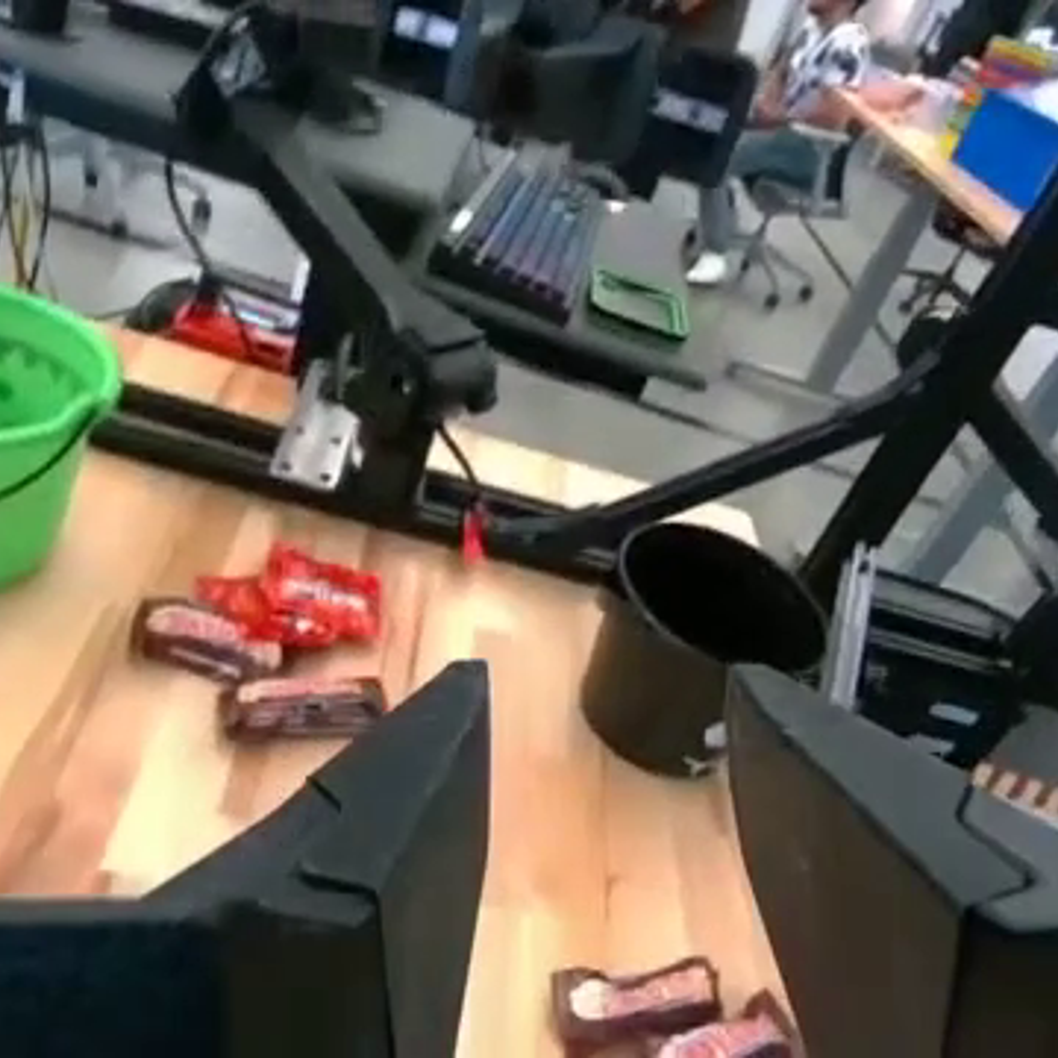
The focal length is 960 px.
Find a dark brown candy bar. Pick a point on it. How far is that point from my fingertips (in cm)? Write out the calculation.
Where the fingertips would meet: at (614, 705), depth ≈ 11.0 cm
Dark brown candy bar: at (186, 636), depth ≈ 55.6 cm
Ahead = object depth - fingertip depth = 55.6 - 11.0 = 44.6 cm
Right of the fingertips ≈ -20.8 cm
Down from the fingertips ≈ 3.8 cm
Total distance = sqrt(ahead^2 + right^2 + down^2) = sqrt(44.6^2 + (-20.8)^2 + 3.8^2) = 49.4 cm
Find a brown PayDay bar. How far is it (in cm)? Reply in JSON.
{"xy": [665, 1000], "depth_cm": 47.3}
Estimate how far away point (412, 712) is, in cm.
9.1
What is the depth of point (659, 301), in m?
1.12
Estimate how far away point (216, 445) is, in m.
0.72
